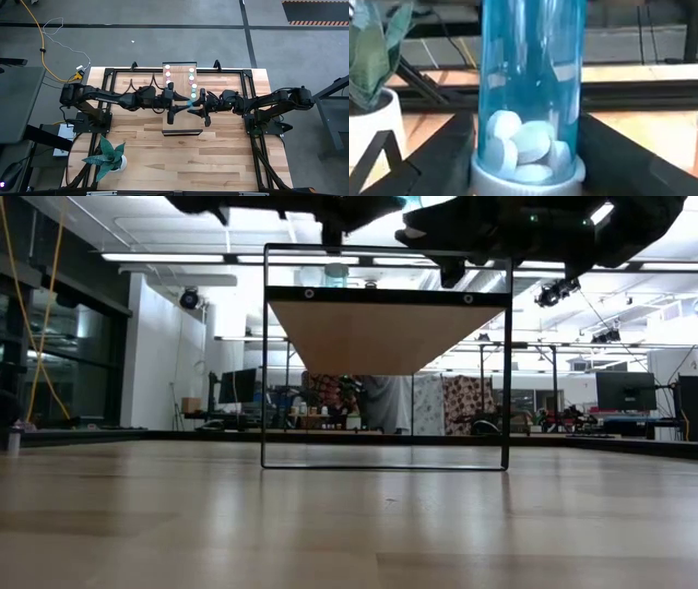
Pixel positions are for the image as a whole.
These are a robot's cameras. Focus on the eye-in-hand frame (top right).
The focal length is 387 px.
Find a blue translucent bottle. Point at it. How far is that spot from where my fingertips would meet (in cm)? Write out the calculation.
Where the fingertips would meet: pixel (523, 123), depth: about 10.9 cm
Blue translucent bottle: pixel (532, 33), depth: about 8.2 cm
Ahead = object depth - fingertip depth = 8.2 - 10.9 = -2.7 cm
Right of the fingertips: about -0.1 cm
Down from the fingertips: about -2.3 cm
Straight-line distance = sqrt(ahead^2 + right^2 + down^2) = sqrt((-2.7)^2 + (-0.1)^2 + (-2.3)^2) = 3.5 cm
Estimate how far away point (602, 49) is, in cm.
296.7
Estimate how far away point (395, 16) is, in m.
0.501
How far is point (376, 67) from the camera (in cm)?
48.6
